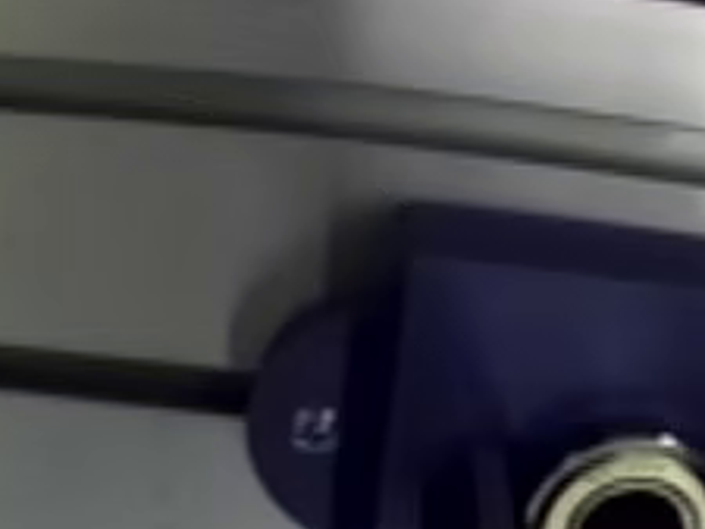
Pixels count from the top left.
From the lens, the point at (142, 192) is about 7.4 inches away.
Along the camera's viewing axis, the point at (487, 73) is 7.0 inches out.
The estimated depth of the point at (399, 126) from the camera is 7.3 inches.
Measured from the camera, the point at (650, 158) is 7.3 inches away.
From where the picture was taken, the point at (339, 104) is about 7.3 inches away.
